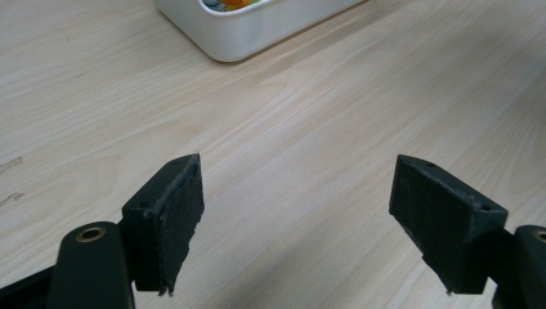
Between the surface at x=309, y=164 and the surface at x=70, y=40, what's closest to the camera?
Options: the surface at x=70, y=40 | the surface at x=309, y=164
the surface at x=309, y=164
From where this photo was taken, how far away is the surface at x=53, y=28?
Options: 13.7 centimeters | 25.2 centimeters | 46.4 centimeters
25.2 centimeters
Does the surface at x=414, y=188 fall at a range of less than 20 centimeters from the camera?
Options: Yes | No
Yes
Which is closer to the camera if you compare the surface at x=495, y=62 and the surface at x=394, y=259?
Options: the surface at x=394, y=259 | the surface at x=495, y=62
the surface at x=394, y=259
